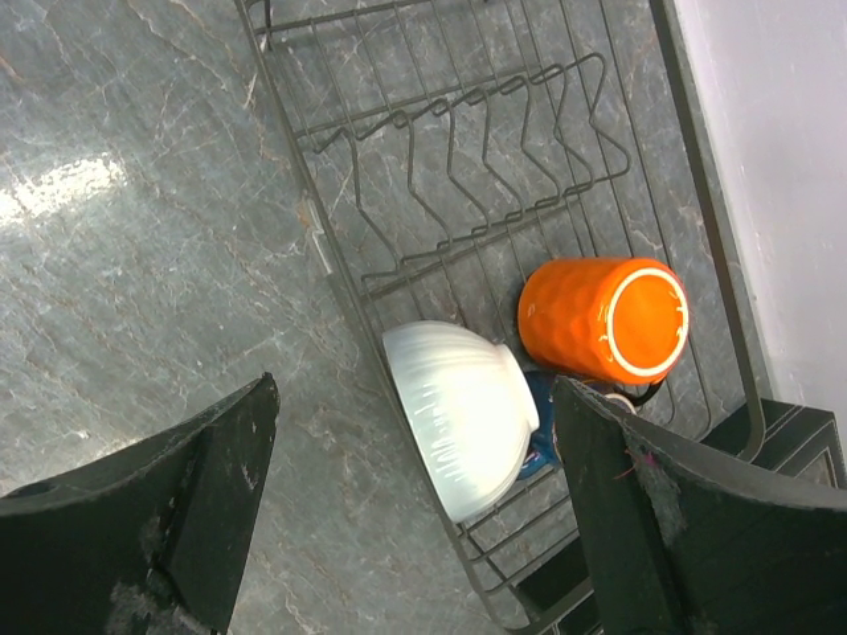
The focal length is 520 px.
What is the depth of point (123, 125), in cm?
29.7
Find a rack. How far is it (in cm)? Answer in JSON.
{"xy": [459, 131], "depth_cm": 38.9}
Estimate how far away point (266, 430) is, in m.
0.14
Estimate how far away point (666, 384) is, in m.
0.49
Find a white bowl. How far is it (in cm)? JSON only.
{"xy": [466, 397], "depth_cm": 26.0}
